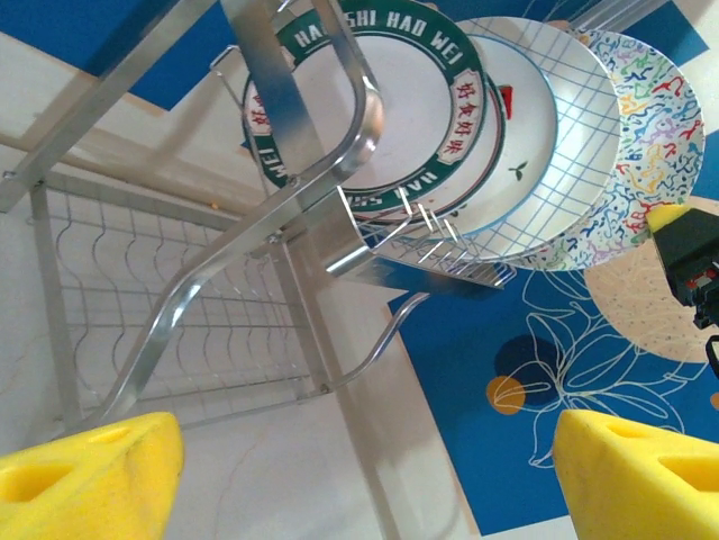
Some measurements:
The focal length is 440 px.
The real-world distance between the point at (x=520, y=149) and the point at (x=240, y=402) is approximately 17.3 inches.
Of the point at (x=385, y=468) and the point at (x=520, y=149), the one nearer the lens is the point at (x=520, y=149).
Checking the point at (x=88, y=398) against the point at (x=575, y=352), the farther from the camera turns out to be the point at (x=575, y=352).
